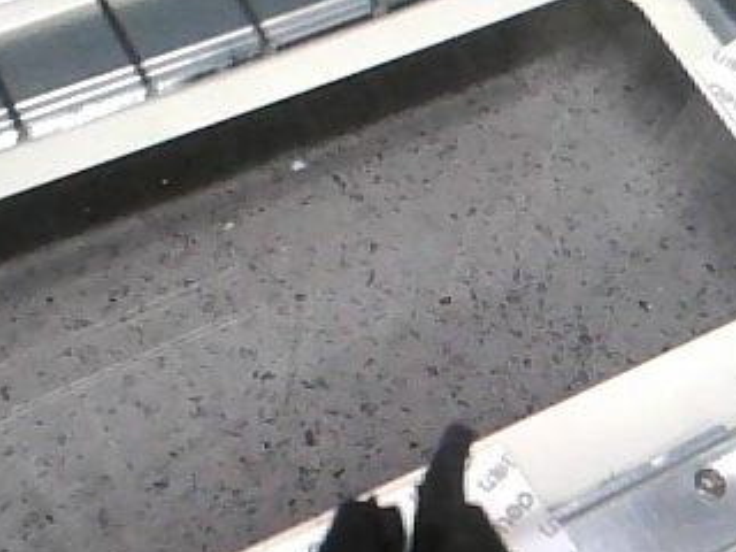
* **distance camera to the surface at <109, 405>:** 25.3 cm
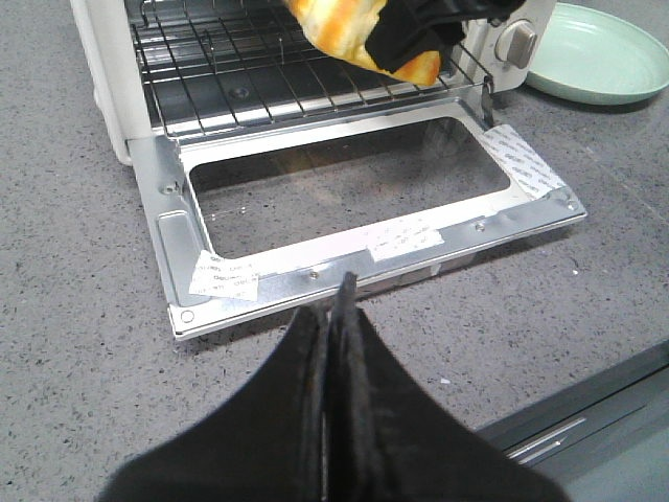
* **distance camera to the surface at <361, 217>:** 39.0 cm
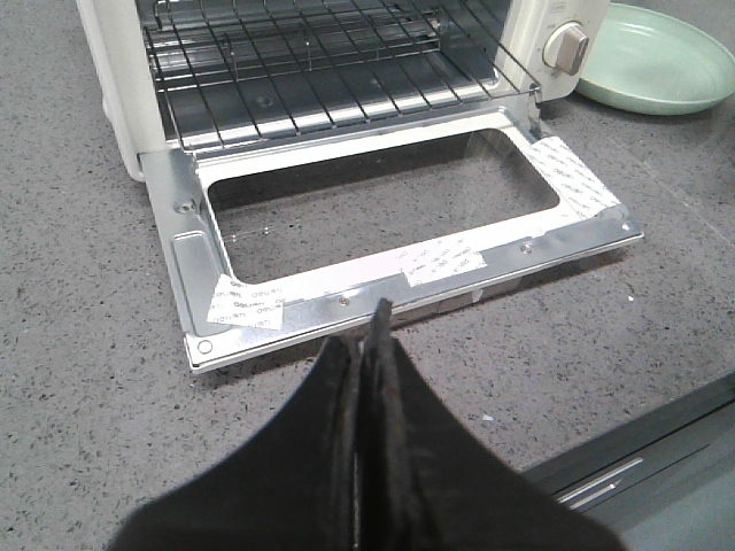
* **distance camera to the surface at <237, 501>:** 6.0 cm
